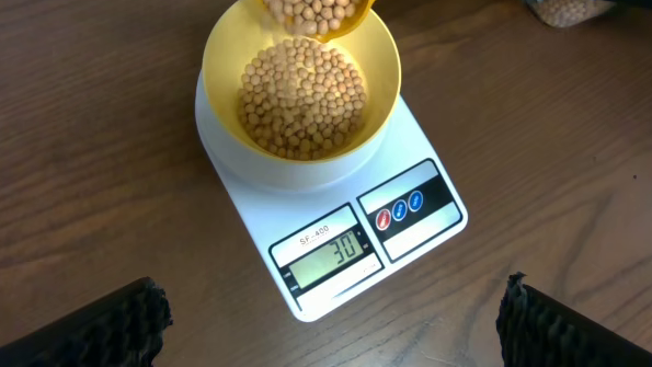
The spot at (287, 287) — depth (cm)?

25.0 centimeters

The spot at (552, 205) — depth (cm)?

29.4 centimeters

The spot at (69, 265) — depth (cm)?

26.0 centimeters

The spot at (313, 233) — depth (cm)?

25.5 centimeters

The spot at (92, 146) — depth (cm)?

27.8 centimeters

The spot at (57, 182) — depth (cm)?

27.1 centimeters

